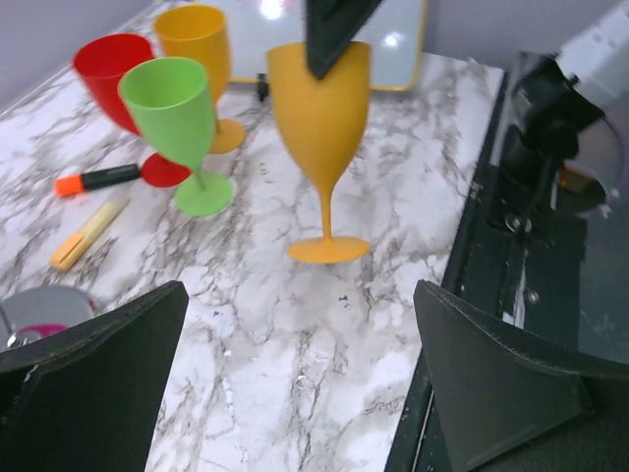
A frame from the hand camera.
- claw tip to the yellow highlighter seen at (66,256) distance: 403 mm
